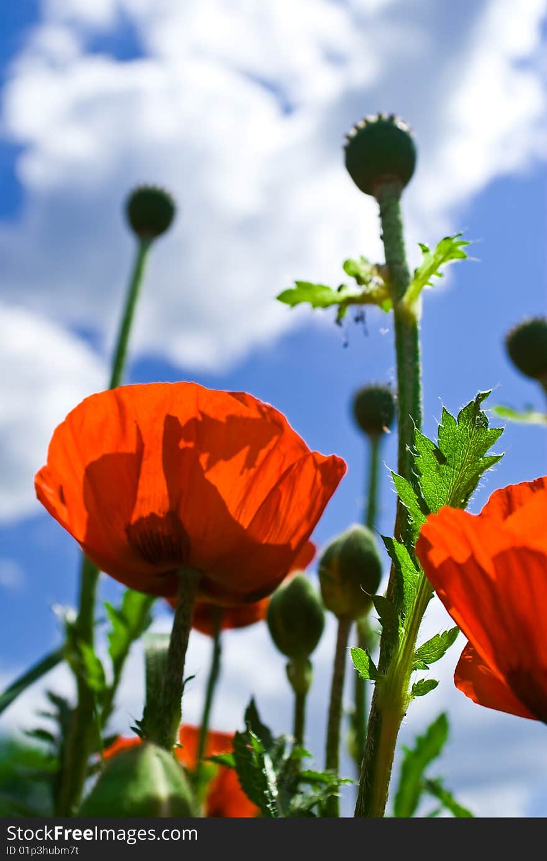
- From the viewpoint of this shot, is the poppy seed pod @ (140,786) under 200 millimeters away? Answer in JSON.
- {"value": false}
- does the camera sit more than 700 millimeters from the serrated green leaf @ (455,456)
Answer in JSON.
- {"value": false}
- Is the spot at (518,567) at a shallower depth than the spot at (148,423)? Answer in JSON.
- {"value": true}
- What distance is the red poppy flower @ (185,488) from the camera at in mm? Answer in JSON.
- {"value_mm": 514}
